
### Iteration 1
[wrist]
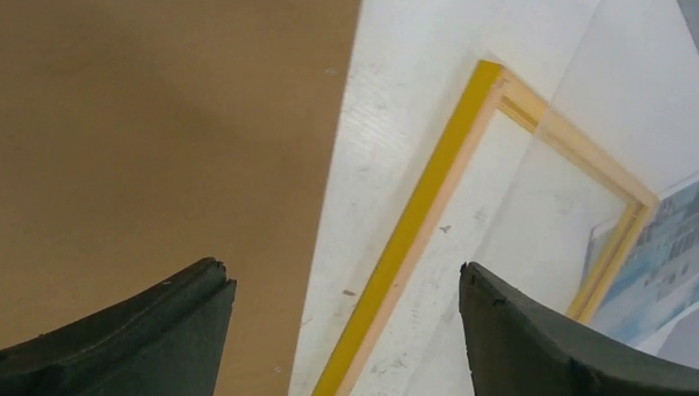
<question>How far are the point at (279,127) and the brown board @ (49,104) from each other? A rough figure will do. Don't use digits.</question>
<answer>one hundred nine millimetres</answer>
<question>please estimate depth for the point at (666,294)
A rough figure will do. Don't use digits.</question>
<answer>seven hundred eighteen millimetres</answer>

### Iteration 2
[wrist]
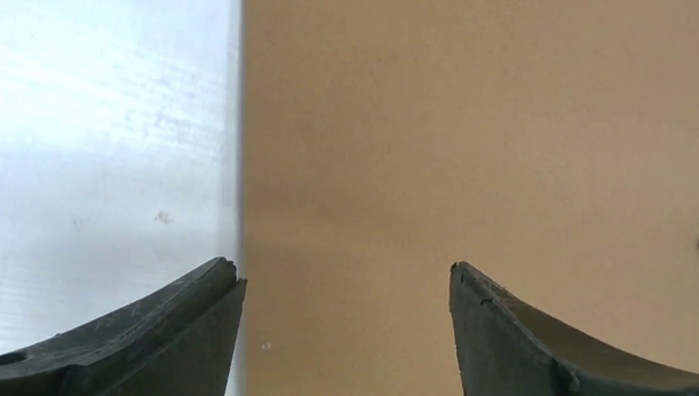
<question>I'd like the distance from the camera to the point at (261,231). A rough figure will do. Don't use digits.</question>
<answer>two hundred eighty-seven millimetres</answer>
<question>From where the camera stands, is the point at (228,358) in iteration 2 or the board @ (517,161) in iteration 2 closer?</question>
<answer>the point at (228,358) in iteration 2</answer>

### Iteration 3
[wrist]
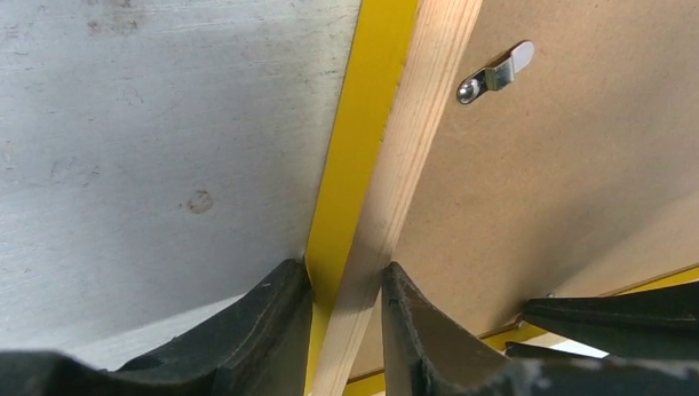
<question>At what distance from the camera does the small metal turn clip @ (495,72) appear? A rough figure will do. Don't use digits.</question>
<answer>one hundred twenty-eight millimetres</answer>
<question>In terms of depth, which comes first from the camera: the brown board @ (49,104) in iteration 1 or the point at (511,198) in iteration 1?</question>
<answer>the brown board @ (49,104) in iteration 1</answer>

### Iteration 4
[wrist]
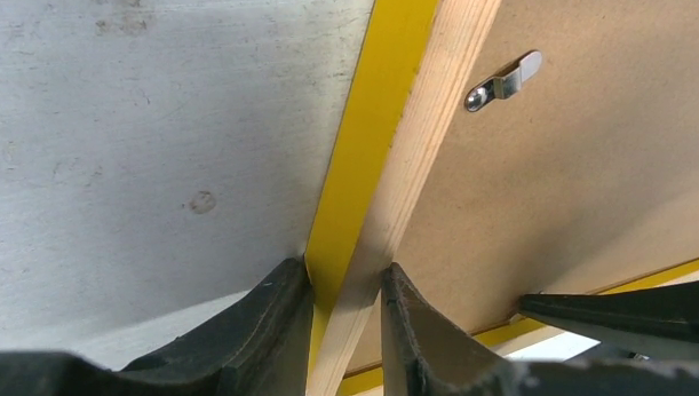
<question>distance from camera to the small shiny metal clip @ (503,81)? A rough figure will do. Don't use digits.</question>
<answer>one hundred twenty-nine millimetres</answer>
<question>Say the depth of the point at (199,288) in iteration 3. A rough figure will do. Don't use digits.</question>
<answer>one hundred thirty-seven millimetres</answer>
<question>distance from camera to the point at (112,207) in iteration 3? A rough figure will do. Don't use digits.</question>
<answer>one hundred ten millimetres</answer>
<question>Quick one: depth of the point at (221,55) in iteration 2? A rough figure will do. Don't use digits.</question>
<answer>two hundred eighty-two millimetres</answer>
